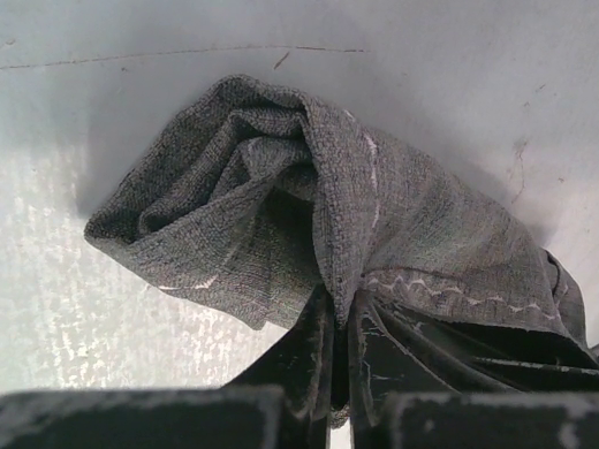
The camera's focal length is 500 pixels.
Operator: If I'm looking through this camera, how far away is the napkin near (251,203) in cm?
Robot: 13.3 centimeters
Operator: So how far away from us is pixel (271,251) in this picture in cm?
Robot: 15.4 centimeters
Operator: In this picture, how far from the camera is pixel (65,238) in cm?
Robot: 14.8 centimeters
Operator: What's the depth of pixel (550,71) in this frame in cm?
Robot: 20.7 centimeters
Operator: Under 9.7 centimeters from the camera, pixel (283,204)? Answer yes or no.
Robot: no
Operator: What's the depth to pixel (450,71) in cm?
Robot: 18.1 centimeters
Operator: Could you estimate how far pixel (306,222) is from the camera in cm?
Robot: 15.9 centimeters
